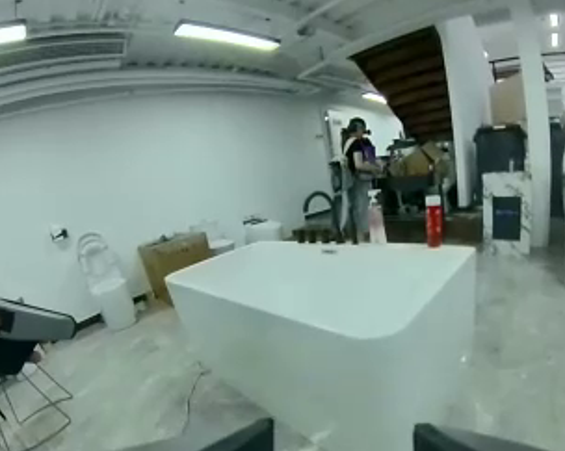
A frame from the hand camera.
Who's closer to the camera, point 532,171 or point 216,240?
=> Point 532,171
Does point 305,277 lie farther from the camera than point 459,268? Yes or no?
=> Yes
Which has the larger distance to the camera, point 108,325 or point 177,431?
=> Point 108,325
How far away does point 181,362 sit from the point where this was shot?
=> Approx. 1.68 m
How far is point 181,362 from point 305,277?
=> Approx. 1.22 m
